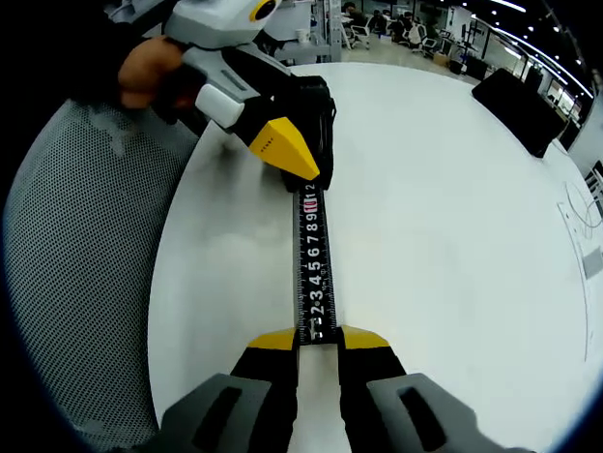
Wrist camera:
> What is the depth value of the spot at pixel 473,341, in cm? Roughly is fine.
9
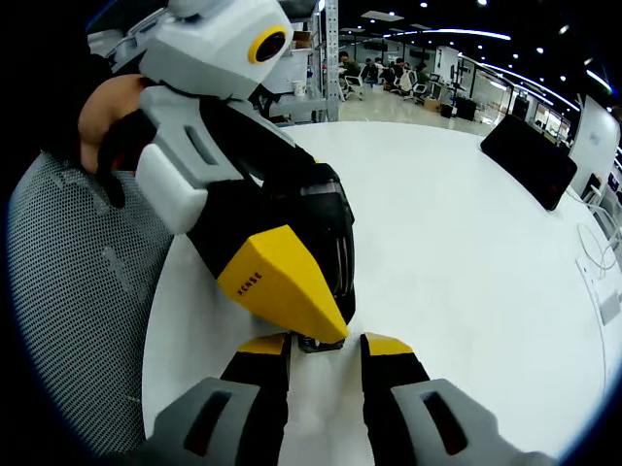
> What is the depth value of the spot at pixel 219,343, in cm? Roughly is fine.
12
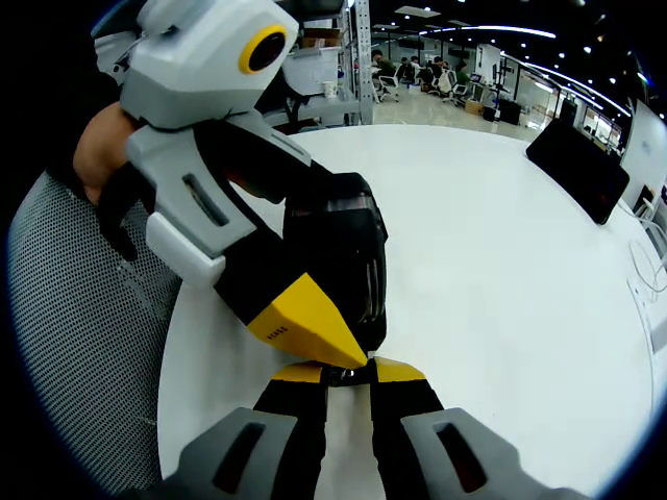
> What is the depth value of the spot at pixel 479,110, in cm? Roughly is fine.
299
